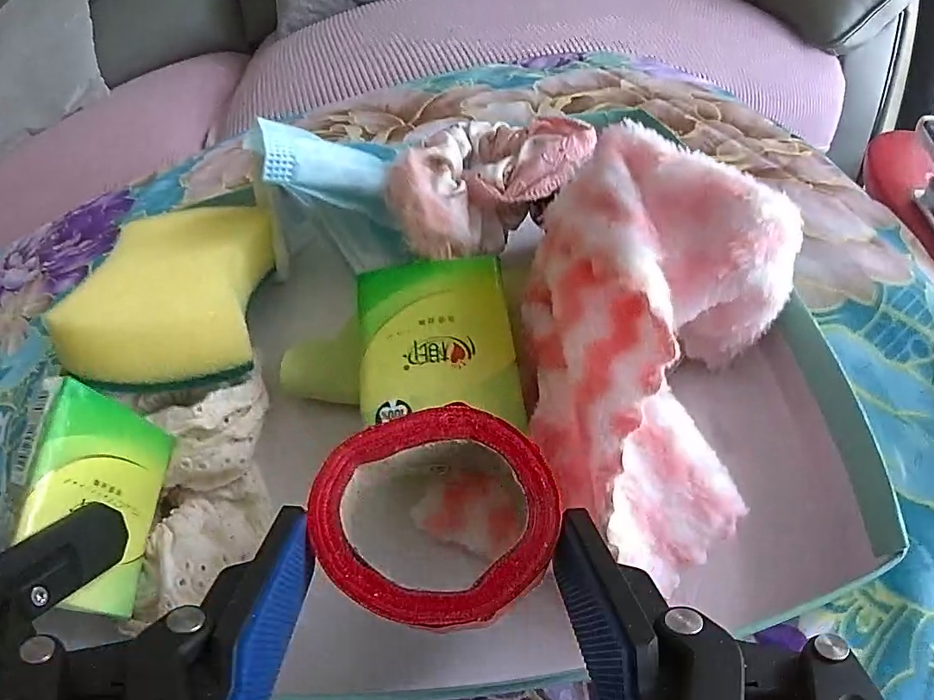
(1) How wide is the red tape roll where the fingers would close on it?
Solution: ~0.056 meters.
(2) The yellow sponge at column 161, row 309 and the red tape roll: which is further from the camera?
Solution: The yellow sponge.
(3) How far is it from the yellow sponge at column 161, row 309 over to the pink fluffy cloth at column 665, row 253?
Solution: ~0.149 meters.
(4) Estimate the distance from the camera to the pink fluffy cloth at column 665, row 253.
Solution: ~0.122 meters.
